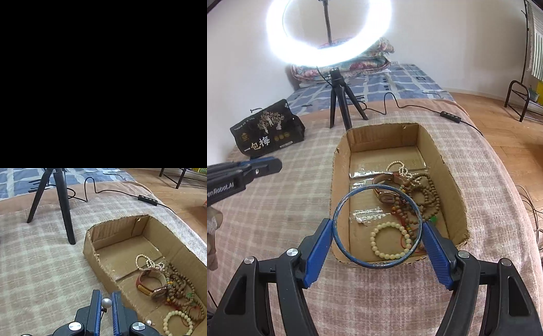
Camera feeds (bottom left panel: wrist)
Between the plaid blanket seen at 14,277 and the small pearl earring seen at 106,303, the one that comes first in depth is the small pearl earring.
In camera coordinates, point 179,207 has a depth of one thousand three hundred three millimetres.
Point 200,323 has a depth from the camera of two hundred forty-three millimetres.
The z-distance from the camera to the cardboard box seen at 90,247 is two hundred fifty-seven millimetres.
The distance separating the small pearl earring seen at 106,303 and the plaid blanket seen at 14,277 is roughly two hundred seventeen millimetres.
